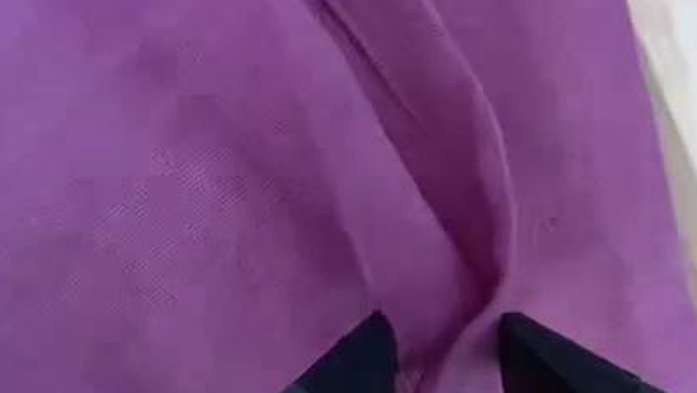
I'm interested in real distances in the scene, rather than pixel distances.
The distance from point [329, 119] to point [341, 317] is 3.6 centimeters.
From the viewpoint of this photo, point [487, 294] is 10.5 centimeters away.
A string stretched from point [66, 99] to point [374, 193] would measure 5.2 centimeters.
